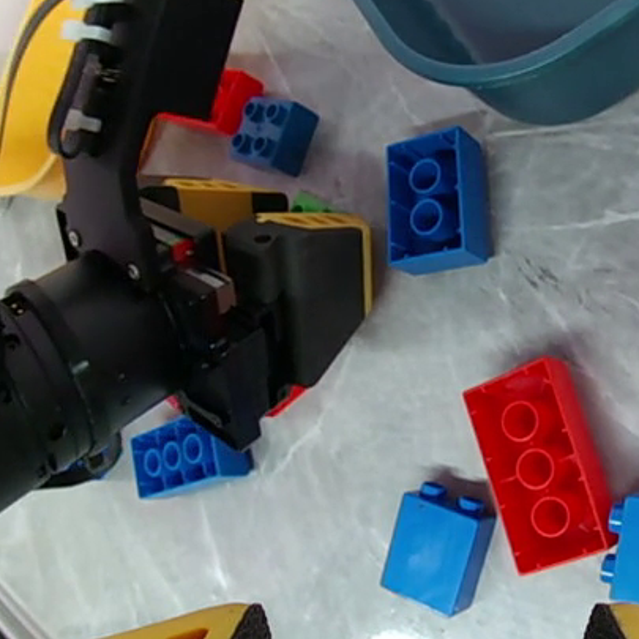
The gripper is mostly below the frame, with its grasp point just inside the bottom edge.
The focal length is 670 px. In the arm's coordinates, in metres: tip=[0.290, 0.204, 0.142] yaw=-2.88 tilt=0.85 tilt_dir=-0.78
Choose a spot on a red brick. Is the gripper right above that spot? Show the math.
Red brick: pixel (537, 464)
Spot straight below the gripper: (611, 545)
Offset right in the picture ≈ -0.028 m
Offset up in the picture ≈ 0.024 m
Picture right, in the arm's axes = (cos(yaw), sin(yaw)) = (cos(-2.88), sin(-2.88)) = (-0.966, -0.259)
Picture up, in the arm's axes = (-sin(yaw), cos(yaw)) = (0.259, -0.966)
Move = offset right × picture right + offset up × picture up = -0.028 × (-0.966, -0.259) + 0.024 × (0.259, -0.966) = (0.033, -0.016) m
Goal = tip + move = (0.290, 0.204) + (0.033, -0.016) = (0.323, 0.188) m
Distance to move = √(0.033² + (-0.016)²) = 0.037 m
Lined up (within 0.02 m)? 0.037 ≥ 0.02, so no
